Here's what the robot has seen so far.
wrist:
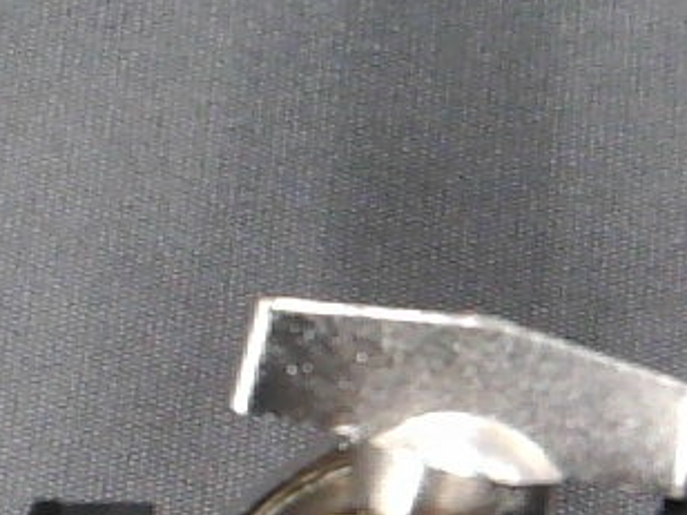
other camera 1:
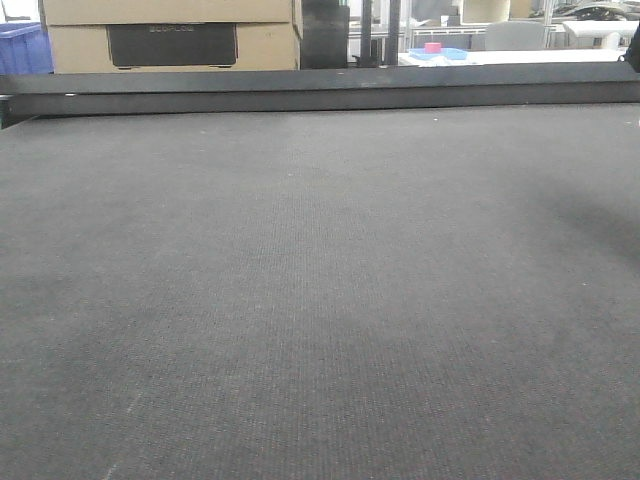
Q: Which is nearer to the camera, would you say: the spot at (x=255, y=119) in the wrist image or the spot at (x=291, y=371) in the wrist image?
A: The spot at (x=291, y=371) in the wrist image, I think.
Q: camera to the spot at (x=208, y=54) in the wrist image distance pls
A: Depth: 30.9 cm.
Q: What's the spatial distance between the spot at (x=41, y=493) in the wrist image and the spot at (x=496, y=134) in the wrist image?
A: Straight line: 15.4 cm.
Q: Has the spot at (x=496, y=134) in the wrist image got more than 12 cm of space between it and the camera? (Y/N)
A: Y
